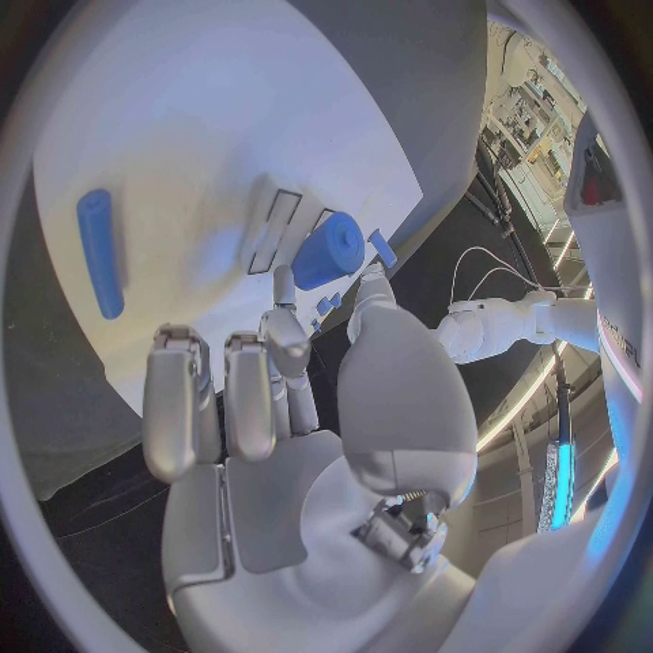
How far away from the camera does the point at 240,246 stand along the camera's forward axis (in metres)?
0.11

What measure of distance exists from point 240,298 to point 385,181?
0.17 m

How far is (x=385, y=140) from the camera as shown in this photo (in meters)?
0.11

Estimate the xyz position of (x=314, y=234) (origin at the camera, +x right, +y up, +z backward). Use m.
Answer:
(-0.003, 0.048, -0.115)

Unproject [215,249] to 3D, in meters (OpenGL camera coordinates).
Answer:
(-0.063, 0.037, -0.096)

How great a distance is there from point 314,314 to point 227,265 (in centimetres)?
21.8

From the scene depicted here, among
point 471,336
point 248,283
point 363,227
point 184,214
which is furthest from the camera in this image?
point 471,336

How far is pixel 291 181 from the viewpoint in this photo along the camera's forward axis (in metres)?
0.10

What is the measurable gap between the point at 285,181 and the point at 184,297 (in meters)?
0.09

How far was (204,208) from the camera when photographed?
7.4cm

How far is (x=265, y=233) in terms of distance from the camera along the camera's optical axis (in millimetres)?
103

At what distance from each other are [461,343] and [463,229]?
43.2cm

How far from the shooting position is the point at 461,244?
517 mm

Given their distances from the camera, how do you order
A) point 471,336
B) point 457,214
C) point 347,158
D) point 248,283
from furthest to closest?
point 457,214
point 471,336
point 248,283
point 347,158

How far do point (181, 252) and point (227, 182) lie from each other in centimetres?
4.0

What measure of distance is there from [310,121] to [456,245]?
0.69 m

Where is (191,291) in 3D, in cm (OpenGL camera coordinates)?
(-8.6, 1.8, -10.4)

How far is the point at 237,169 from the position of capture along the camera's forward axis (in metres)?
0.07

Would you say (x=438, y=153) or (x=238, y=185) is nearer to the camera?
(x=238, y=185)

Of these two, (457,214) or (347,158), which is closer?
(347,158)

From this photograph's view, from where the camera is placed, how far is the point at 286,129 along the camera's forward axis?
2.75 inches

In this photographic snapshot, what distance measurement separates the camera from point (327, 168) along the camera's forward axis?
104 millimetres

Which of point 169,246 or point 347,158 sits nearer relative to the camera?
point 169,246
